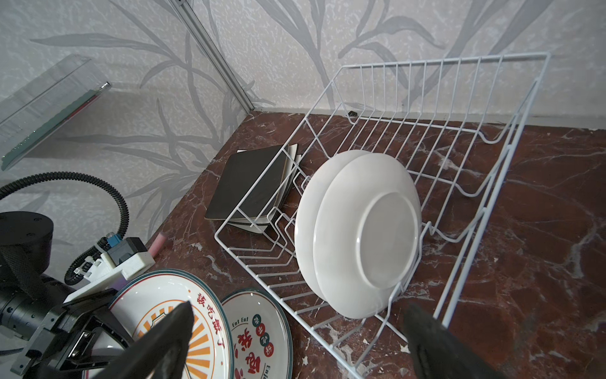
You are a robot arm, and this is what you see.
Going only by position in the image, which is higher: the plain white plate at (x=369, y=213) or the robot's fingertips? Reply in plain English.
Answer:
In the image, the plain white plate at (x=369, y=213) appears higher than the robot's fingertips.
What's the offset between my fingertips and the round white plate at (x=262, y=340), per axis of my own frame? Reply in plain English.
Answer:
I'd say 2.1 inches left, 11.2 inches down and 6.0 inches forward.
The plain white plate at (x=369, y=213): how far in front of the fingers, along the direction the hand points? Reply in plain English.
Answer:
Something like 5.2 inches.
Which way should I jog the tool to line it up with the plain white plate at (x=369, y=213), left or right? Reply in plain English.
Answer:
Looks like right.
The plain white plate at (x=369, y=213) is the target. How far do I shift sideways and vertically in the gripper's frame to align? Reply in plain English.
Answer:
The sideways and vertical offset from the gripper's axis to the plain white plate at (x=369, y=213) is 3.3 inches right and 1.5 inches down.
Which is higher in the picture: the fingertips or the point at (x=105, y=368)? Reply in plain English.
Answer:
In the picture, the fingertips appear higher than the point at (x=105, y=368).
